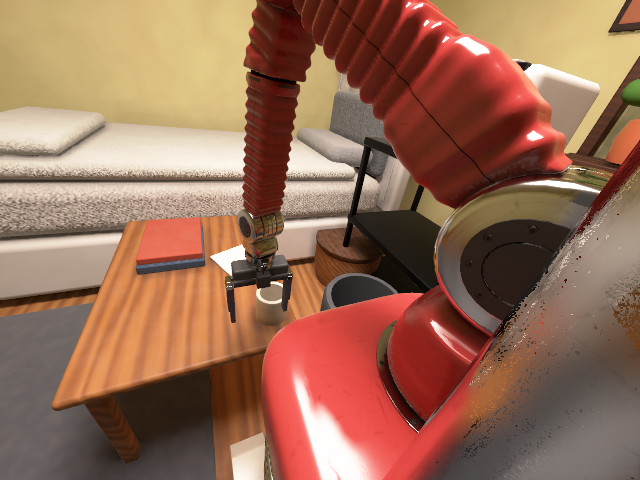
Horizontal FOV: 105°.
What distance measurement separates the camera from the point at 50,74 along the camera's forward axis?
173.5 centimetres

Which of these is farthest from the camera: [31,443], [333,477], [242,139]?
[242,139]

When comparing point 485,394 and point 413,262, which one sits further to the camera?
point 413,262

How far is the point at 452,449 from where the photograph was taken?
0.08 meters

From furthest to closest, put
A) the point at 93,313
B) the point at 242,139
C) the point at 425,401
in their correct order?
the point at 242,139
the point at 93,313
the point at 425,401

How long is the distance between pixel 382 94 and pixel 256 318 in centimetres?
73.0

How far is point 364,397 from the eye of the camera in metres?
0.26

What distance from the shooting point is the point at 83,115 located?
4.862 ft

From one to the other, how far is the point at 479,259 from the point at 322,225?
150.1 cm

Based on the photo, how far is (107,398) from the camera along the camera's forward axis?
0.63 m

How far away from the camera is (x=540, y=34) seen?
161.8 centimetres

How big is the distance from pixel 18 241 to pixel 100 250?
0.28 meters

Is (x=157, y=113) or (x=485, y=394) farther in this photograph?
(x=157, y=113)

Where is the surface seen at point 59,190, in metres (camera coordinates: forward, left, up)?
(1.058, 1.112, 0.211)

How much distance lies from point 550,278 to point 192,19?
266.3 centimetres

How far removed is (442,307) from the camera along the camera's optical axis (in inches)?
8.75

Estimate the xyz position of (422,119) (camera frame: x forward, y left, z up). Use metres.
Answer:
(0.196, -0.081, 0.095)

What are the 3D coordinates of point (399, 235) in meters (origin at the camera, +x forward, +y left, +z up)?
(1.285, -0.412, 0.023)

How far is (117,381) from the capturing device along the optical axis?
1.906ft

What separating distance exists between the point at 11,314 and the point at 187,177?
3.426ft

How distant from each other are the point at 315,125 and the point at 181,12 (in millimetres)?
1349

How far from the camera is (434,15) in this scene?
195 mm

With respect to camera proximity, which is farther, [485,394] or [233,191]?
[233,191]
